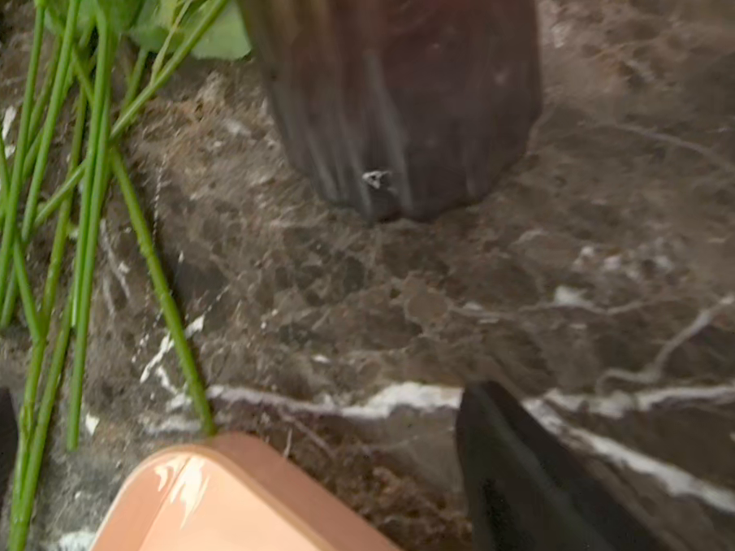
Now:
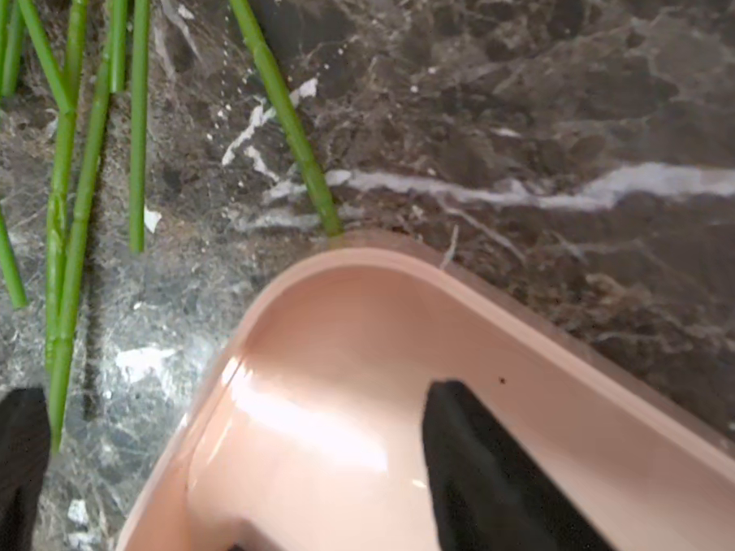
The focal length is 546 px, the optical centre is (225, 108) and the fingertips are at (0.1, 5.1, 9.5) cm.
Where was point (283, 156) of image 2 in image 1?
[180, 375]
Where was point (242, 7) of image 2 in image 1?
[155, 267]
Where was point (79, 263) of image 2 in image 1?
[39, 459]
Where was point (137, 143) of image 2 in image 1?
[83, 364]
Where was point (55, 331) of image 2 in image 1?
[16, 516]
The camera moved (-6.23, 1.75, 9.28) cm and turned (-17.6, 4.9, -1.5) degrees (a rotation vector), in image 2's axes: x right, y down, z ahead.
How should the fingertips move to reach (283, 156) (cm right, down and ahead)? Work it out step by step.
In image 1: (180, 375)
Lens distortion: small
With the camera's turn undone = (180, 375) rotated by (17.6, -4.9, 1.5) degrees = (134, 189)
Disparity in x = 134 − 283 = -149 px
Pixels from centre = 134 − 225 = -91 px
Depth = (focal length × move right − pixels from centre × move ahead) / disparity = (546 × (-6.23) − (-91) × 9.28) / (-149) = (-3401.58 − (-844.48)) / (-149) = -2557.1 / (-149) = 17.2 cm
Right of the camera = (x − centre x) × depth / focal length = (283 − 225) × 17.2 / 546 = 1.8 cm
Down from the camera = (y − centre y) × depth / focal length = (156 − 108) × 17.2 / 546 = 1.5 cm
Offset = (right, down, depth) − fingertips = (1.8, 1.5, 17.2) − (0.1, 5.1, 9.5) = (1.7, -3.6, 7.7) cm
If I closed now, would that point be between the fingertips? no
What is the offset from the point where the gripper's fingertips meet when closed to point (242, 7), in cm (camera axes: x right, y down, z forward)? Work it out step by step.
In image 1: (155, 267)
Lens distortion: small
With the camera's turn undone = (155, 267) rotated by (17.6, -4.9, 1.5) degrees = (108, 94)
Disparity in x = 108 − 242 = -134 px
Pixels from centre = 108 − 225 = -117 px
Depth = (focal length × move right − pixels from centre × move ahead) / disparity = (546 × (-6.23) − (-117) × 9.28) / (-134) = (-3401.58 − (-1085.76)) / (-134) = -2315.82 / (-134) = 17.3 cm
Right of the camera ≈ 0.5 cm
Down from the camera ≈ -3.0 cm
Offset = (right, down, depth) − fingertips = (0.5, -3.0, 17.3) − (0.1, 5.1, 9.5) = (0.4, -8.1, 7.8) cm
If I closed now, would that point be between the fingertips? no
